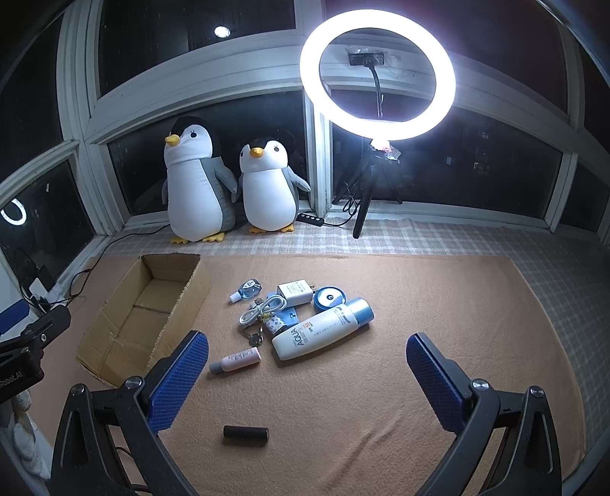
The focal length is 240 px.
Q1. How far would I have to move to get from the small pink bottle located at (237,360) to the empty cardboard box located at (111,343) in a straight line? Roughly is fine. Write numbers in words.
A1. twenty-six centimetres

Q2. From where the camera stands, is pixel (396,143) or the empty cardboard box located at (111,343) closer?
A2. the empty cardboard box located at (111,343)

Q3. Report the depth value at the tripod located at (376,75). Roughly is fine. Write numbers in words.
A3. thirty-one centimetres

